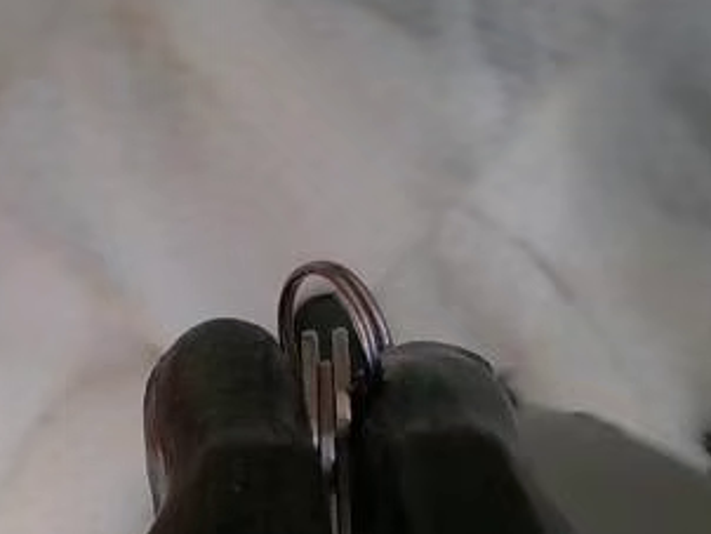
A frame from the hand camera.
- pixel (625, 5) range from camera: 656 mm
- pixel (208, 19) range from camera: 629 mm
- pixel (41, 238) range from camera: 615 mm
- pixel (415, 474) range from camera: 69 mm
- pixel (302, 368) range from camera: 93 mm
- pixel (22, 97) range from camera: 615 mm
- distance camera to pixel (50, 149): 617 mm
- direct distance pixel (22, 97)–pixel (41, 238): 93 mm
